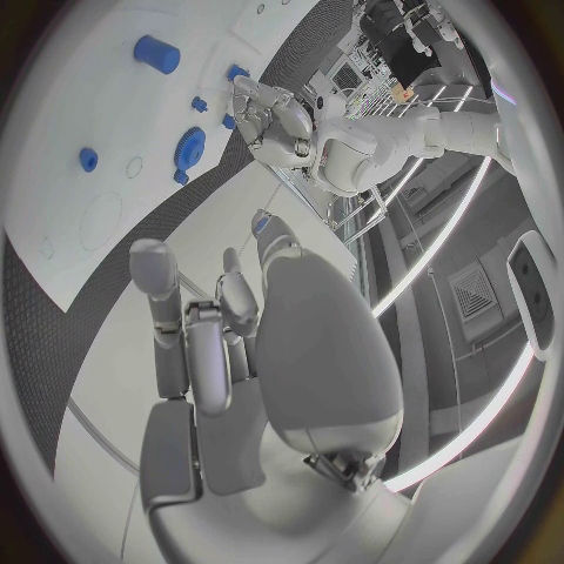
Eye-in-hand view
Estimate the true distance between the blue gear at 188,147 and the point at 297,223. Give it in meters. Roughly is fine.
approx. 1.12 m

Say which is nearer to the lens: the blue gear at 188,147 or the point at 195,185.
the blue gear at 188,147

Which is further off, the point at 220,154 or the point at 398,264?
the point at 398,264

